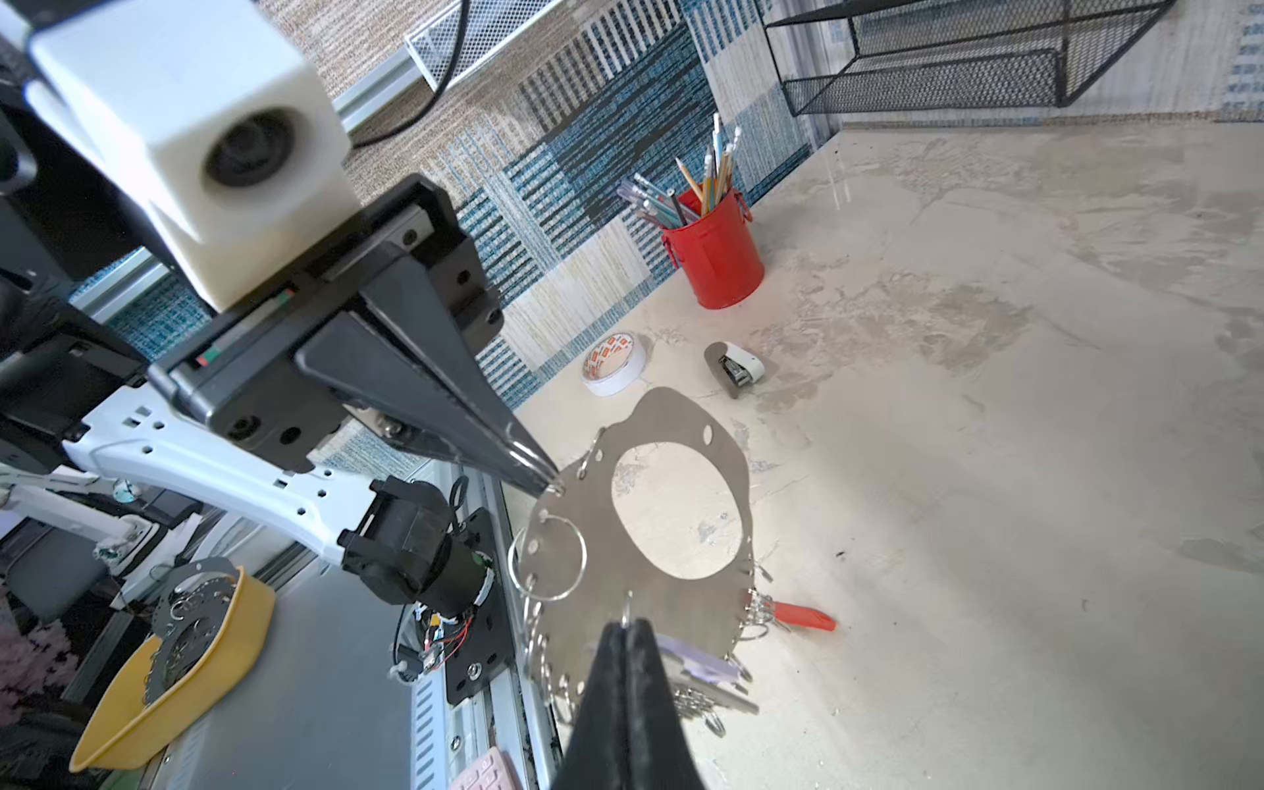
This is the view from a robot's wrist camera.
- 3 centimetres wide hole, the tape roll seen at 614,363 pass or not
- No.
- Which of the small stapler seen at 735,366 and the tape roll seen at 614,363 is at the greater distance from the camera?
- The more distant is the tape roll.
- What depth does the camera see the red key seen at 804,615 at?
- About 29.5 centimetres from the camera.
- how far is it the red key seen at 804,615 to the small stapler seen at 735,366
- roughly 22.8 centimetres
